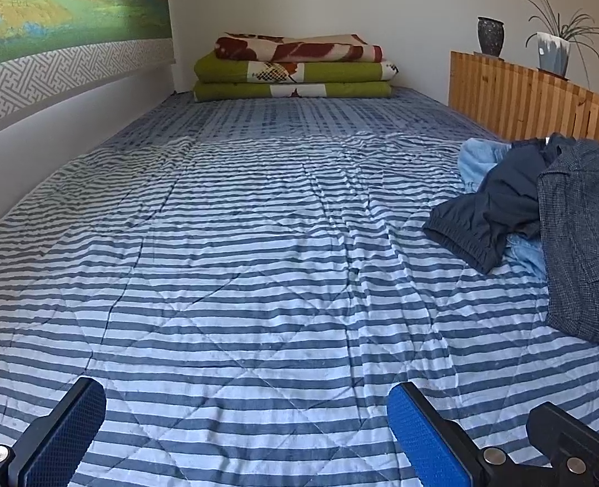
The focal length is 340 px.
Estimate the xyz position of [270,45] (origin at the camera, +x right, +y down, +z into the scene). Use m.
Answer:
(-0.094, -0.879, 1.324)

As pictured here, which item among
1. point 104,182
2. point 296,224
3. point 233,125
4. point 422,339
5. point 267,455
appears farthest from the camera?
point 233,125

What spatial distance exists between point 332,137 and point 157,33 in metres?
1.197

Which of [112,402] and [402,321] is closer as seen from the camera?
[112,402]

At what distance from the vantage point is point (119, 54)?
1009mm

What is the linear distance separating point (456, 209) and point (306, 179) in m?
0.281

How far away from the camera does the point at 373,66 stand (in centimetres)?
136.5

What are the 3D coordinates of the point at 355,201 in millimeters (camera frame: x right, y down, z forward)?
(91, -67, 544)

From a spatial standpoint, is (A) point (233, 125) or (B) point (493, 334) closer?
(B) point (493, 334)

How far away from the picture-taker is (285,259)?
16.58 inches

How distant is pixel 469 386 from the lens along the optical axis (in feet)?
0.859

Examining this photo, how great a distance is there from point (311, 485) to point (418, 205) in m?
0.448

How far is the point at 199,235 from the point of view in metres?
0.471

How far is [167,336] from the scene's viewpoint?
31.6 centimetres

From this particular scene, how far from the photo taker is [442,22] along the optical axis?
5.057 ft

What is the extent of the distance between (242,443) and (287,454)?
0.036 m

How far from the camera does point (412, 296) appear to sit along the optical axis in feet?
1.186

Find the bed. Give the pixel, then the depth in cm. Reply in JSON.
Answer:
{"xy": [223, 291], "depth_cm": 37.3}
